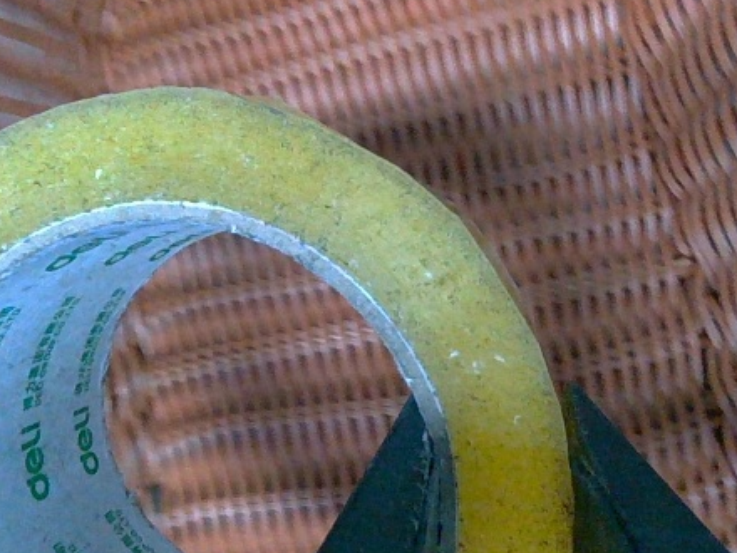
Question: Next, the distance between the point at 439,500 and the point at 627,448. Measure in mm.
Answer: Approximately 25 mm.

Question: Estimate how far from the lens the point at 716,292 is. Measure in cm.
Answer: Approximately 18.2 cm.

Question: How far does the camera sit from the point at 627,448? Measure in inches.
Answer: Approximately 3.2 in.

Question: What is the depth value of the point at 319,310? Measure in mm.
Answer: Approximately 208 mm.

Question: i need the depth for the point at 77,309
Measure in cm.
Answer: Approximately 12.2 cm.

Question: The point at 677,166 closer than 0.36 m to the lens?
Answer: Yes.

